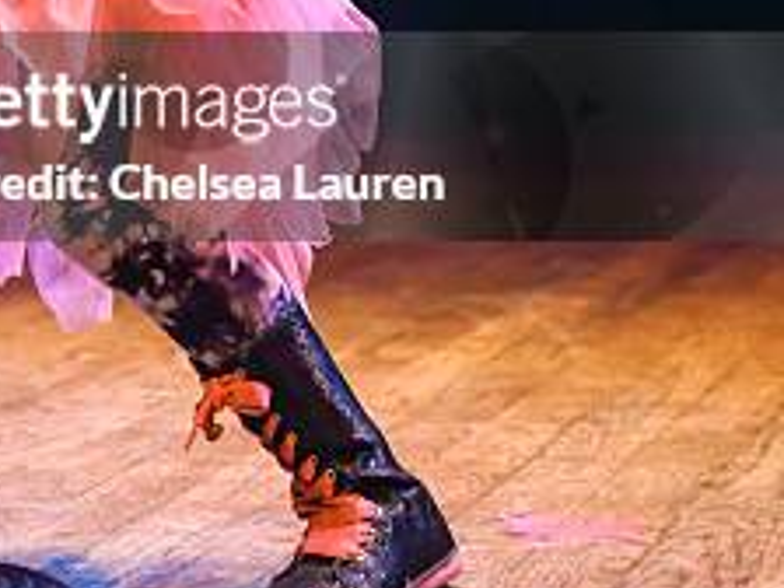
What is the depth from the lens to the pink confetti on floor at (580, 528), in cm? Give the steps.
Edge pixels: (500, 527), (645, 533)
True size across the view ≈ 11.4 cm
Apparent size = √((645 − 500)² + (533 − 527)²) = 145 px
Focal length ≈ 4340 px
Distance = focal length × true size / apparent size = 4340 × 11.4 / 145 = 341.2 cm
